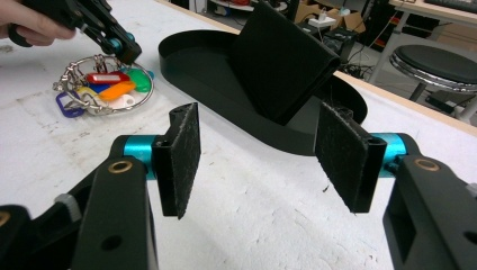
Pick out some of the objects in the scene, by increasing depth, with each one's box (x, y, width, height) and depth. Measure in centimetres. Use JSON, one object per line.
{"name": "colorful plastic key tag", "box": [56, 92, 28, 26], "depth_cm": 25.7}
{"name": "colorful plastic key tag", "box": [76, 87, 22, 13], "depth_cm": 26.6}
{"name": "metal key ring", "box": [53, 55, 101, 60], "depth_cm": 27.6}
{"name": "colorful plastic key tag", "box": [88, 83, 24, 10], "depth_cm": 27.9}
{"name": "colorful plastic key tag", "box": [108, 94, 28, 15], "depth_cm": 27.9}
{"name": "colorful plastic key tag", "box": [87, 72, 42, 12], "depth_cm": 28.2}
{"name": "colorful plastic key tag", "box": [98, 81, 38, 20], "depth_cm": 28.2}
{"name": "black wallet", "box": [230, 1, 110, 124], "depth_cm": 28.5}
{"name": "colorful plastic key tag", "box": [127, 69, 27, 23], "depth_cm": 30.6}
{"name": "black oval tray", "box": [159, 30, 208, 126], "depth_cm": 37.7}
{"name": "black round stool", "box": [390, 45, 87, 56], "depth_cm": 82.1}
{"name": "cardboard box", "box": [326, 9, 40, 25], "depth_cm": 188.3}

